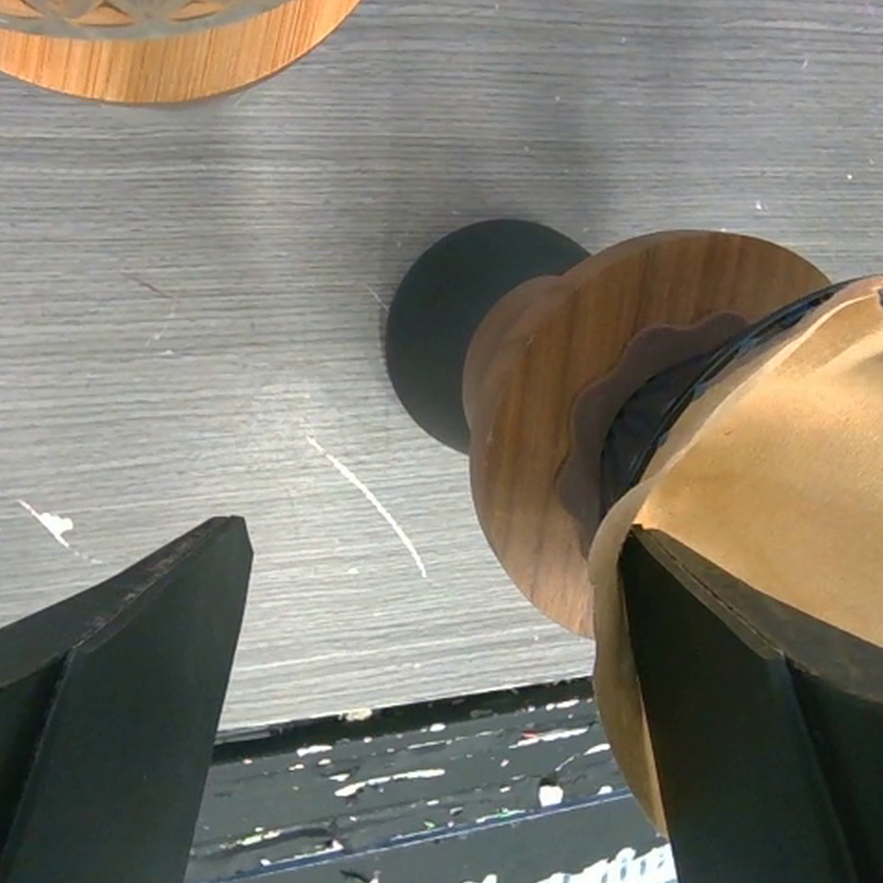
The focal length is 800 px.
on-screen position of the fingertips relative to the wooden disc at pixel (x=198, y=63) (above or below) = below
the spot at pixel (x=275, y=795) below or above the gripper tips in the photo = below
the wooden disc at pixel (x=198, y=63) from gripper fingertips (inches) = 3.6
